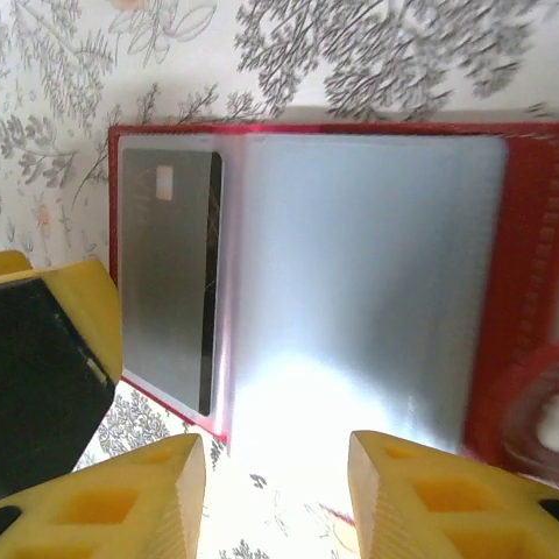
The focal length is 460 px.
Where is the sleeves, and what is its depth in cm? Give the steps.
Pixel: (361, 255)
Opposite edges: (347, 125), (347, 444)
Size in pixels = 444 − 125 = 319 px
Actual size ≈ 8.4 cm
Distance from the camera = focal length × actual size ÷ size in pixels = 460 × 8.4 ÷ 319 = 12.1 cm
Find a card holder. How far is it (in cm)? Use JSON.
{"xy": [531, 234], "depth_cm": 8.8}
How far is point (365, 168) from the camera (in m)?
0.11
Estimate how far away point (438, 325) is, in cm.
10.1
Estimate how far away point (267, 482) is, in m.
0.15
